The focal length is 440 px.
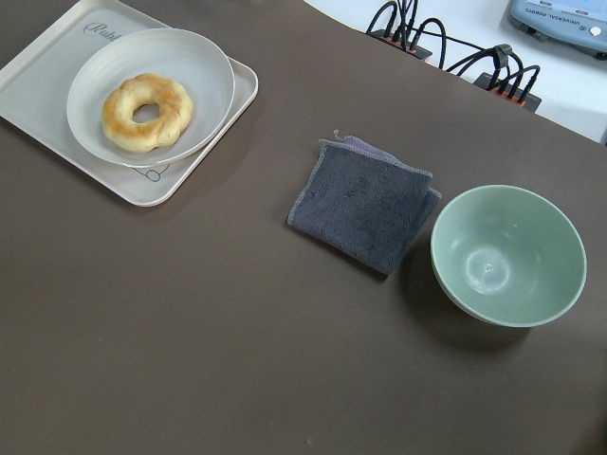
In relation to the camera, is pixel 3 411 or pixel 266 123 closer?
pixel 3 411

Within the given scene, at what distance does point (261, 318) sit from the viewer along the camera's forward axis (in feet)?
1.426

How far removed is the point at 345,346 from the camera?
420mm

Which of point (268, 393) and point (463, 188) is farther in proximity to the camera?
point (463, 188)

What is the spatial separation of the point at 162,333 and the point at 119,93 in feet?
0.931

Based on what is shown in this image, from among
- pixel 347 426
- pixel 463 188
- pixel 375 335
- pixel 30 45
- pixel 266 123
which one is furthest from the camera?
pixel 30 45

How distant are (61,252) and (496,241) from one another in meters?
0.455

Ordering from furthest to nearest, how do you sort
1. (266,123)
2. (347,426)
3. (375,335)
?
(266,123) → (375,335) → (347,426)

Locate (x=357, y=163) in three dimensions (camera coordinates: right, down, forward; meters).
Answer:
(0.058, -0.070, 0.487)

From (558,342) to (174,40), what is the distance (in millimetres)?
553

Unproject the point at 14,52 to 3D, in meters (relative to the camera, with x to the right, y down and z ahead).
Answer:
(-0.394, -0.236, 0.592)

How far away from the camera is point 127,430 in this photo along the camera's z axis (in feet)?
1.314

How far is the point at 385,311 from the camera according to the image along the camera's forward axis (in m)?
0.431

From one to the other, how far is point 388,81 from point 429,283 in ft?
0.845

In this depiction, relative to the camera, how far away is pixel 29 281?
0.462m

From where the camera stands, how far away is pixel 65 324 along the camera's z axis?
44.2cm

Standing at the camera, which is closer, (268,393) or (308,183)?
(268,393)

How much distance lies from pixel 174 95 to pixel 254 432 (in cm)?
37.2

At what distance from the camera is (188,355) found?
424 mm

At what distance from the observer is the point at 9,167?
1.706ft

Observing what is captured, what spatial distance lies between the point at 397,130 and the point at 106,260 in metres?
0.355

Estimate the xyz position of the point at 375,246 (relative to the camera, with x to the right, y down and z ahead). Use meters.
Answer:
(0.072, 0.021, 0.445)

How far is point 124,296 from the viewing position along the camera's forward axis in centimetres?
45.0
